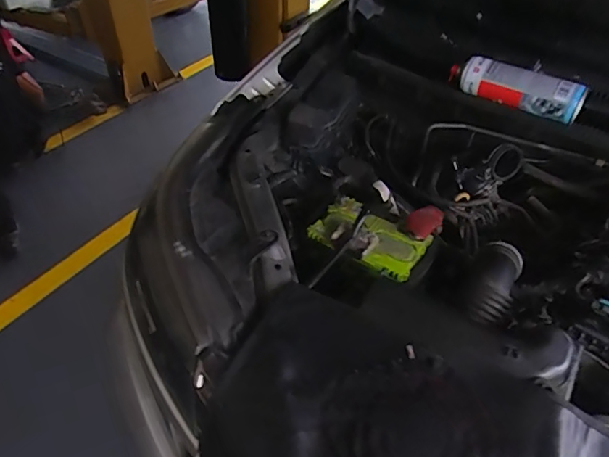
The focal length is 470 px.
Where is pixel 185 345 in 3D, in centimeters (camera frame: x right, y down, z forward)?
(-27.3, 26.8, 107.1)

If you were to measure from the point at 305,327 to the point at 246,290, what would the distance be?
0.112m

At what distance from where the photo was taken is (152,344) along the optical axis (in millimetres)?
1061

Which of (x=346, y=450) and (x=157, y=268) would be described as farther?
(x=157, y=268)

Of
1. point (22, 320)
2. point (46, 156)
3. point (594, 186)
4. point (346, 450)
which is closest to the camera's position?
point (346, 450)

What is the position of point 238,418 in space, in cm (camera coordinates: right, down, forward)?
(-8.2, 23.9, 58.8)

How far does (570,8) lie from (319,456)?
826mm

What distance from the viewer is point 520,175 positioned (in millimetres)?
951

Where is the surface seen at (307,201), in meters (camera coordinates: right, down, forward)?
(0.005, -0.057, 0.986)

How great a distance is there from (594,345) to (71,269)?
5.891 ft

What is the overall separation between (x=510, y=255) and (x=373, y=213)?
237mm

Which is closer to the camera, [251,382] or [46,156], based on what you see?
[251,382]

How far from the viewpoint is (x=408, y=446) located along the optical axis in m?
0.554

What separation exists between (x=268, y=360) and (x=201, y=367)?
0.093 meters

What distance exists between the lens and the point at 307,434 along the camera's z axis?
0.563 metres

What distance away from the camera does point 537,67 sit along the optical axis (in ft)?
2.689

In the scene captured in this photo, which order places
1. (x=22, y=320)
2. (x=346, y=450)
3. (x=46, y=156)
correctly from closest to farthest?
(x=346, y=450), (x=22, y=320), (x=46, y=156)

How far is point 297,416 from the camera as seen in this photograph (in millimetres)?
574

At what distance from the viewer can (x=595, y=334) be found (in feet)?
2.293

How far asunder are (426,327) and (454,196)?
0.296 metres

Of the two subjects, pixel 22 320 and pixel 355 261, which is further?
pixel 22 320

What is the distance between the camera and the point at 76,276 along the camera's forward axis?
6.147 ft

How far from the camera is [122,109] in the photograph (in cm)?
259.4
